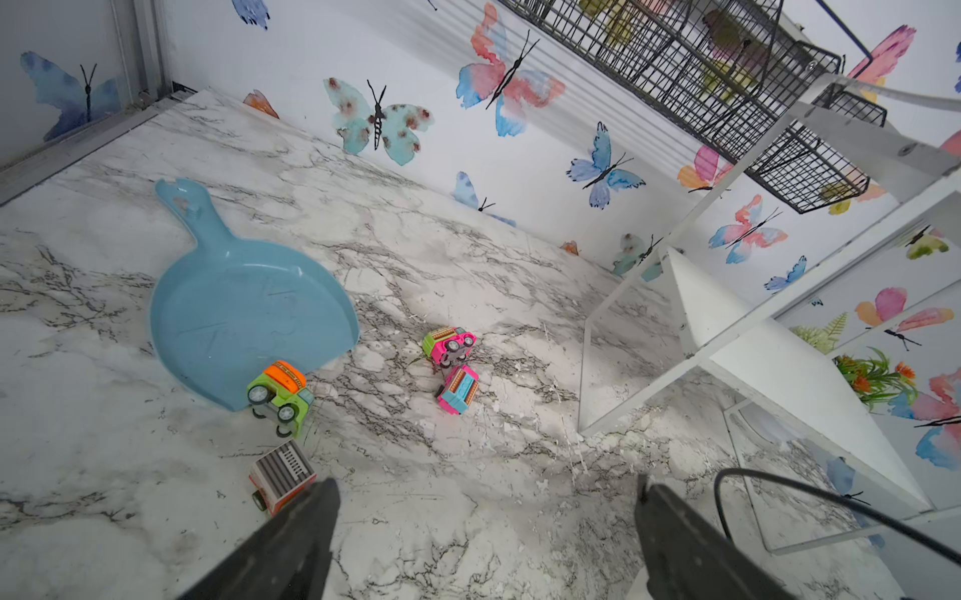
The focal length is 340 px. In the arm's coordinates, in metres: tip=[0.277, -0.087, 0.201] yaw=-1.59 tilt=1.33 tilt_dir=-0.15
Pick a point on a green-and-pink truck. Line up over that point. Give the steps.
Green-and-pink truck: pixel (449, 346)
Spot straight below the gripper: below the picture
Offset right in the picture ≈ 0.040 m
Offset up in the picture ≈ 0.189 m
Picture right, in the arm's axes = (cos(yaw), sin(yaw)) = (cos(-1.59), sin(-1.59)) = (-0.019, -1.000)
Picture up, in the arm's axes = (-sin(yaw), cos(yaw)) = (1.000, -0.019)
Move = offset right × picture right + offset up × picture up = 0.040 × (-0.019, -1.000) + 0.189 × (1.000, -0.019) = (0.188, -0.044) m
New position = tip + move = (0.277, -0.087) + (0.188, -0.044) = (0.465, -0.131) m
Length of the move = √(0.188² + (-0.044)²) = 0.193 m
Lined up already (within 0.02 m)? 0.193 ≥ 0.02, so no
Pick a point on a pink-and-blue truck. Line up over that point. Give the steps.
Pink-and-blue truck: pixel (457, 389)
Spot straight below the gripper: below the picture
Offset right in the picture ≈ 0.050 m
Offset up in the picture ≈ 0.141 m
Picture right, in the arm's axes = (cos(yaw), sin(yaw)) = (cos(-1.59), sin(-1.59)) = (-0.019, -1.000)
Picture up, in the arm's axes = (-sin(yaw), cos(yaw)) = (1.000, -0.019)
Move = offset right × picture right + offset up × picture up = 0.050 × (-0.019, -1.000) + 0.141 × (1.000, -0.019) = (0.140, -0.053) m
New position = tip + move = (0.277, -0.087) + (0.140, -0.053) = (0.417, -0.140) m
Length of the move = √(0.140² + (-0.053)²) = 0.150 m
Lined up already (within 0.02 m)? 0.150 ≥ 0.02, so no
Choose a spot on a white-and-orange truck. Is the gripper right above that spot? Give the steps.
White-and-orange truck: pixel (281, 476)
Spot straight below the gripper: below the picture
Offset right in the picture ≈ -0.061 m
Offset up in the picture ≈ 0.050 m
Picture right, in the arm's axes = (cos(yaw), sin(yaw)) = (cos(-1.59), sin(-1.59)) = (-0.019, -1.000)
Picture up, in the arm's axes = (-sin(yaw), cos(yaw)) = (1.000, -0.019)
Move = offset right × picture right + offset up × picture up = -0.061 × (-0.019, -1.000) + 0.050 × (1.000, -0.019) = (0.051, 0.060) m
New position = tip + move = (0.277, -0.087) + (0.051, 0.060) = (0.328, -0.027) m
Length of the move = √(0.051² + 0.060²) = 0.079 m
Lined up (within 0.02 m)? 0.079 ≥ 0.02, so no
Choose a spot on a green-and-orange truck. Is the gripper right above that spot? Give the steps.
Green-and-orange truck: pixel (278, 397)
Spot straight below the gripper: below the picture
Offset right in the picture ≈ -0.083 m
Offset up in the picture ≈ 0.099 m
Picture right, in the arm's axes = (cos(yaw), sin(yaw)) = (cos(-1.59), sin(-1.59)) = (-0.019, -1.000)
Picture up, in the arm's axes = (-sin(yaw), cos(yaw)) = (1.000, -0.019)
Move = offset right × picture right + offset up × picture up = -0.083 × (-0.019, -1.000) + 0.099 × (1.000, -0.019) = (0.101, 0.081) m
New position = tip + move = (0.277, -0.087) + (0.101, 0.081) = (0.378, -0.006) m
Length of the move = √(0.101² + 0.081²) = 0.129 m
Lined up (within 0.02 m)? 0.129 ≥ 0.02, so no
